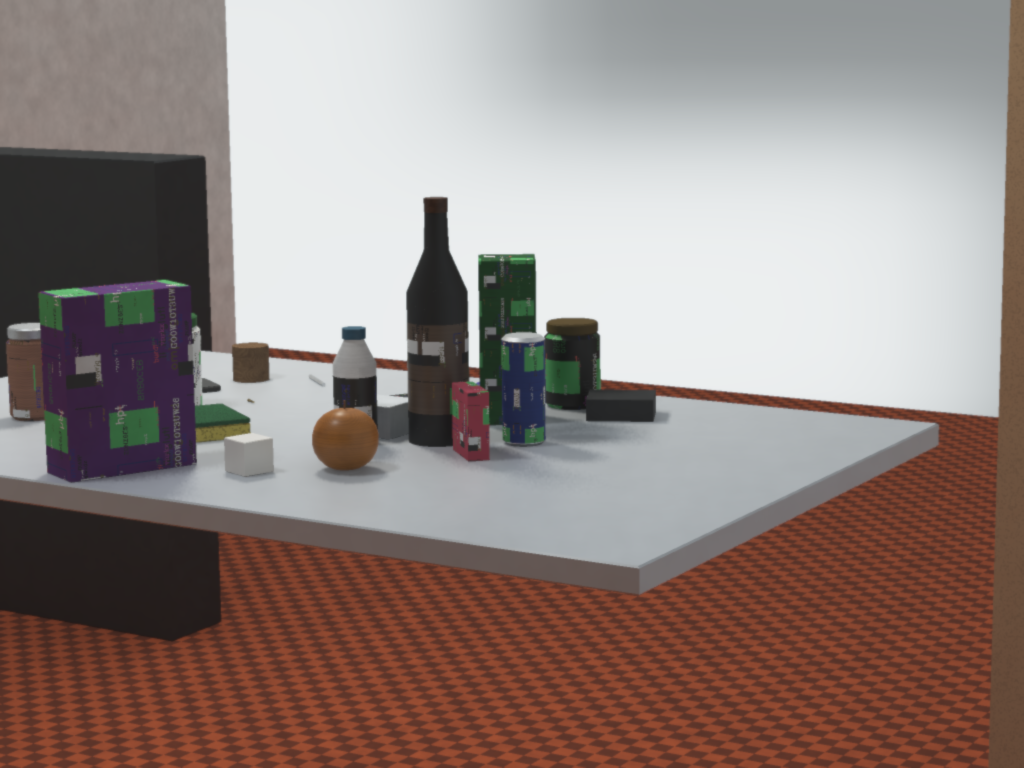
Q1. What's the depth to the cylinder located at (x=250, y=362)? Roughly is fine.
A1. 3.2 m

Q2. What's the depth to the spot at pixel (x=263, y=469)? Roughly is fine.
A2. 2.6 m

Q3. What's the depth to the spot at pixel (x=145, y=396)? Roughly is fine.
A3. 2.6 m

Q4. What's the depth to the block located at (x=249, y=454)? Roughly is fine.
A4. 2.6 m

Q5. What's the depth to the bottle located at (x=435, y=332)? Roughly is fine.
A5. 2.8 m

